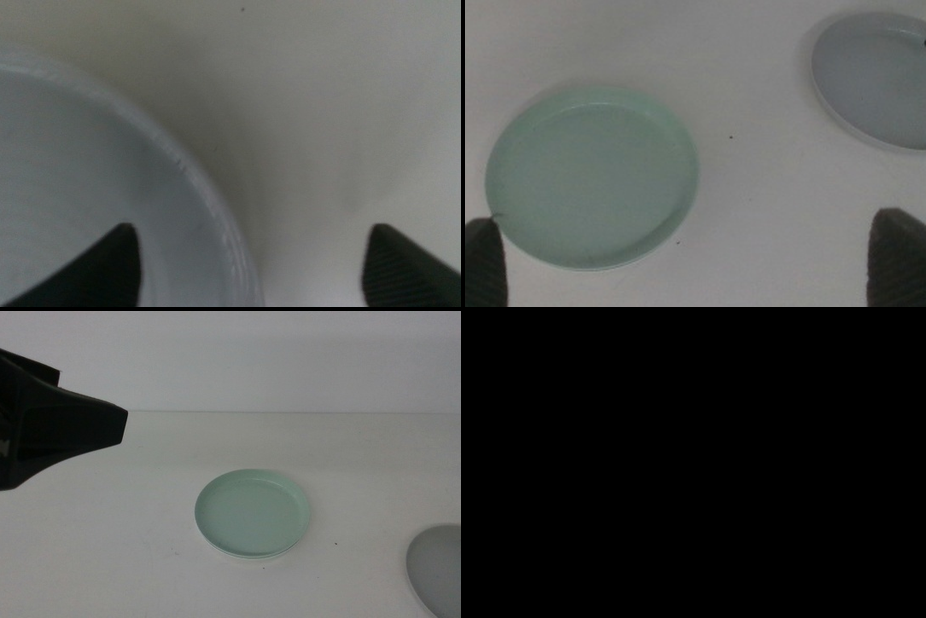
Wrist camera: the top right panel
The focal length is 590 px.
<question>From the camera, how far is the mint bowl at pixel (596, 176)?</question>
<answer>54.6 cm</answer>
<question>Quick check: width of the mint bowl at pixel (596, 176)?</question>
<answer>18.8 cm</answer>
